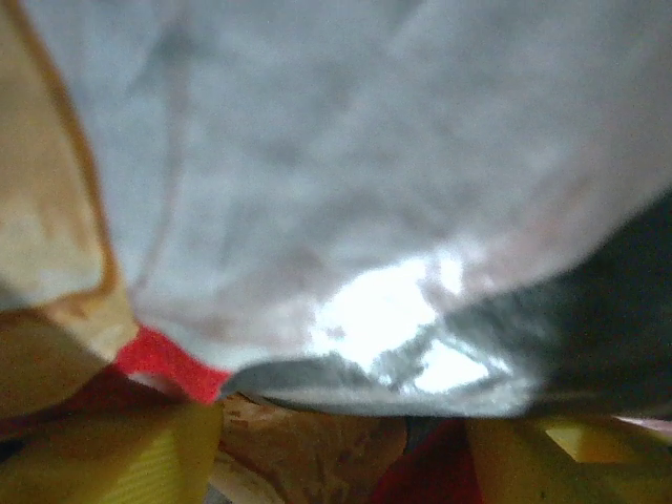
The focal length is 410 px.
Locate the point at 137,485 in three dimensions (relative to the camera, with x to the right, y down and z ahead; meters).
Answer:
(-0.029, 0.034, 0.058)

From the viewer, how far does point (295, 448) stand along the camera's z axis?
0.099 m

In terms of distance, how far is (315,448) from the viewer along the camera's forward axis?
99mm

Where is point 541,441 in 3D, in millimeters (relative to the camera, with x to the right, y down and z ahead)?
(33, 30, 64)

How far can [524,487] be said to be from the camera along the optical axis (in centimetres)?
6.5

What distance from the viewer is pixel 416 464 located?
0.095 meters

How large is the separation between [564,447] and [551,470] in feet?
0.055

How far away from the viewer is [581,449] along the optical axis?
0.234 feet

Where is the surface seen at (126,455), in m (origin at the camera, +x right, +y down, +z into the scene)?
(-0.031, 0.030, 0.061)

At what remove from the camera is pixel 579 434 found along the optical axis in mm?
70

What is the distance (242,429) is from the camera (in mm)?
99

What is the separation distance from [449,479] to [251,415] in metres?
0.048

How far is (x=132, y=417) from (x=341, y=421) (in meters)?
0.049

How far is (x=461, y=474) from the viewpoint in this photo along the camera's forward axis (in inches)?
3.61

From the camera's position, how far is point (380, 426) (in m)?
0.101
